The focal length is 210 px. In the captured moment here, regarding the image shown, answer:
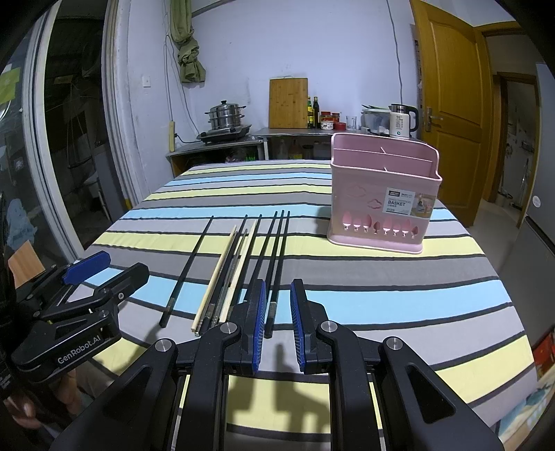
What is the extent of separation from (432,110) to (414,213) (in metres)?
1.466

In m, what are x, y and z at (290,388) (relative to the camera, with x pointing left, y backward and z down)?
(-0.012, -0.134, 0.120)

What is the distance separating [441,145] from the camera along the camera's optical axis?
1126 mm

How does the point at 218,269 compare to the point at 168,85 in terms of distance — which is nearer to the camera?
the point at 218,269

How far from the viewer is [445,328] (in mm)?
151

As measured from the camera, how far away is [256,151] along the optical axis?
4.492ft

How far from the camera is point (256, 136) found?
4.192 ft

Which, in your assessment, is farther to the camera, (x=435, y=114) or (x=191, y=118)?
(x=191, y=118)

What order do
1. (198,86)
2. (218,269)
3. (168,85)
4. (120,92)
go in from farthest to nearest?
1. (198,86)
2. (168,85)
3. (120,92)
4. (218,269)

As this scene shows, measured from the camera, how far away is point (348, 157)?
0.261 metres

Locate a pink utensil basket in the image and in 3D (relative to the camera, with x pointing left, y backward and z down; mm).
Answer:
(382,194), at (-127, -231, -46)

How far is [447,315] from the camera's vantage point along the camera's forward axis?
162 mm

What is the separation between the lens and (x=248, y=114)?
5.222ft

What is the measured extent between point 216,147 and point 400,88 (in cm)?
156.0

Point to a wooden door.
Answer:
(447, 104)

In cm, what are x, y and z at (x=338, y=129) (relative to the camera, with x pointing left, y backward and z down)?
(-47.5, -143.4, -78.7)

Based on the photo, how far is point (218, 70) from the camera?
54.50 inches

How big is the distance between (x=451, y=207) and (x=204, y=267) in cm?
195.3

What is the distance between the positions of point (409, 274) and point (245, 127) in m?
1.451
